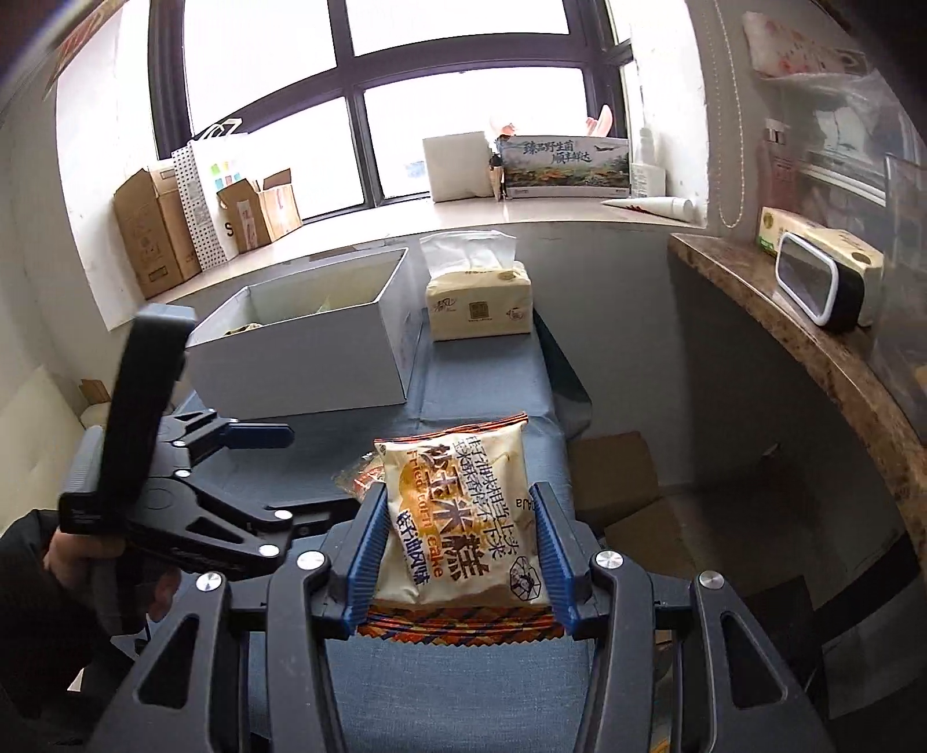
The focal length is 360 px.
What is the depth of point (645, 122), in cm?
52.3
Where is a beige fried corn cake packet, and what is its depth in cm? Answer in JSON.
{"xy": [458, 568], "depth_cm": 9.3}
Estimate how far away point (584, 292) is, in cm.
54.8
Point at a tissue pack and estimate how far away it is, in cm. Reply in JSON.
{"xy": [478, 293], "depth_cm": 43.3}
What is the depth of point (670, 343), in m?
0.588
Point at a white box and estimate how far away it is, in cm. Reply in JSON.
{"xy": [336, 338], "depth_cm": 33.4}
